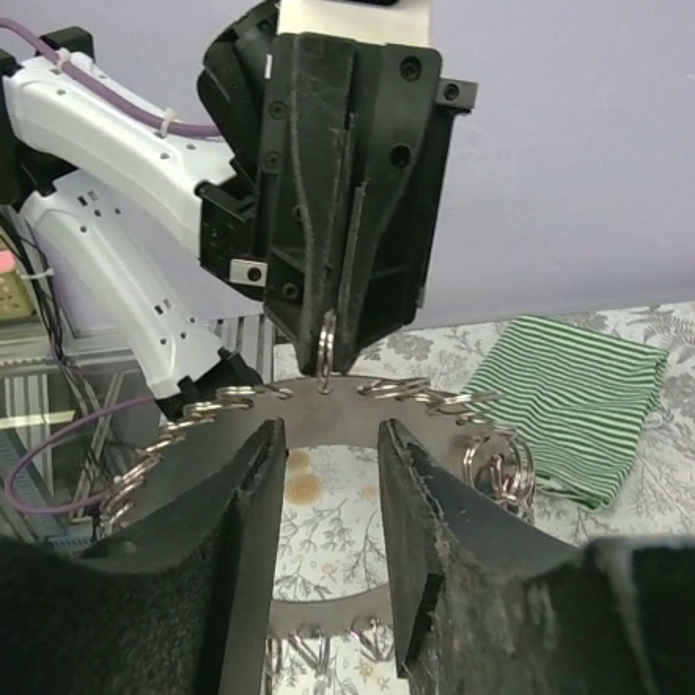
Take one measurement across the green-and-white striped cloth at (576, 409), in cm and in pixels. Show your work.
Real size ≈ 18.8 cm
Edges: (480, 367), (638, 436)
Size in pixels = sqrt((638 - 480)^2 + (436 - 367)^2) = 172 px
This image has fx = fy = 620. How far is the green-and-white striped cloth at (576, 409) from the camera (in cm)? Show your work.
Depth = focal length * real size / size in pixels = 620 * 18.8 / 172 = 67.8 cm
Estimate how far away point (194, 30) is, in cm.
64.9
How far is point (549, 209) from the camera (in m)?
0.804
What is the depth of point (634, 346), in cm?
72.3
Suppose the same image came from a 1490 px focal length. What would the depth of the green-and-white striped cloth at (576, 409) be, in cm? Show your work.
Depth = focal length * real size / size in pixels = 1490 * 18.8 / 172 = 162.9 cm
